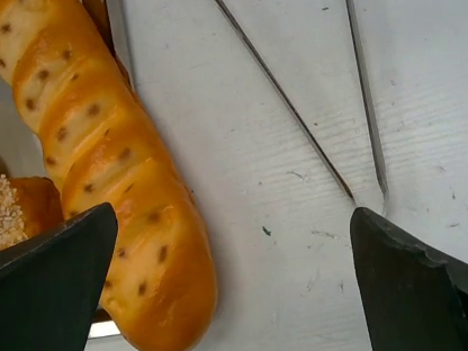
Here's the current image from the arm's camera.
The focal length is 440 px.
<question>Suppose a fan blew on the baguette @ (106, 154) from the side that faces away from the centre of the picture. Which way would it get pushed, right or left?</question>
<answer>right</answer>
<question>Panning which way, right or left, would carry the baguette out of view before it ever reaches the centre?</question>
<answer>right</answer>
